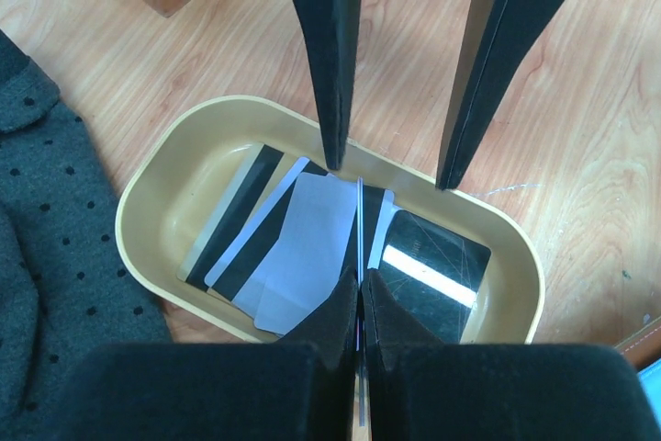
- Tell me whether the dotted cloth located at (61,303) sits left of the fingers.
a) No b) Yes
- b
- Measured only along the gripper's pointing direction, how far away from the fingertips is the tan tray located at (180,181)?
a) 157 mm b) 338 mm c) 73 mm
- c
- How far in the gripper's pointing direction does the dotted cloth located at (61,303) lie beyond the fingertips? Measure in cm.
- 0.9 cm
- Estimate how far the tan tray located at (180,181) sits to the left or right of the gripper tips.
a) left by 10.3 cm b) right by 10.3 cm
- a
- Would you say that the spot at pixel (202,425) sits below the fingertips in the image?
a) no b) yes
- b
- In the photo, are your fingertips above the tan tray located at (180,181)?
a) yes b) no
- b
